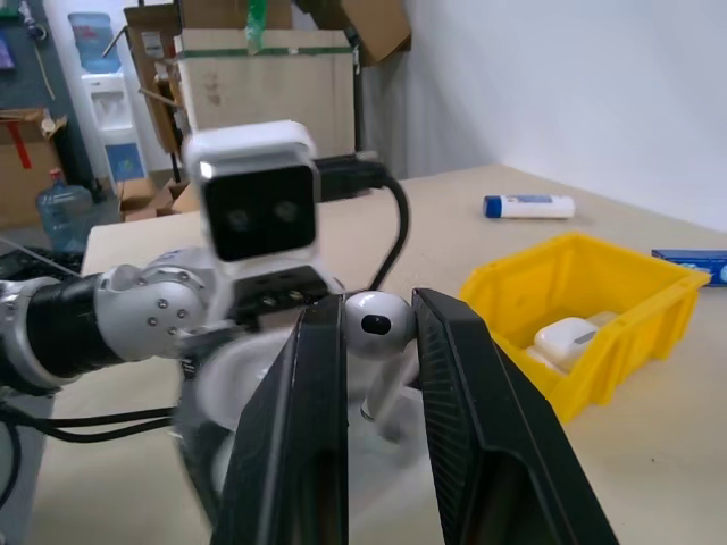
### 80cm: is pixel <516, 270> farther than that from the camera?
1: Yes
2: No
2

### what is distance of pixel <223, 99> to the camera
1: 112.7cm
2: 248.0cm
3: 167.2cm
1

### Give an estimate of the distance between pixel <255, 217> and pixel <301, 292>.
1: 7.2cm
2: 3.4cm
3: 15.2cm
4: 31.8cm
2

